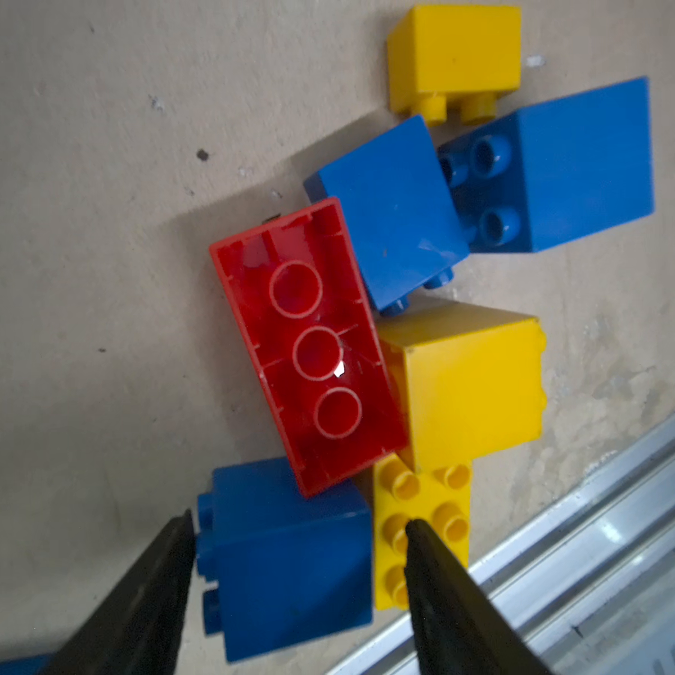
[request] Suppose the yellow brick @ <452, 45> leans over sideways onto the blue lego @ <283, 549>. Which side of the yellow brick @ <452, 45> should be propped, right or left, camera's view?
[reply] Left
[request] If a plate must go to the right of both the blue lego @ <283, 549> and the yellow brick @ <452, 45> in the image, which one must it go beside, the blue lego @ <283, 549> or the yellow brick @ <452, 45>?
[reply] The yellow brick
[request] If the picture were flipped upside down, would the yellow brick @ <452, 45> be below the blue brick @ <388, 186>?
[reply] Yes
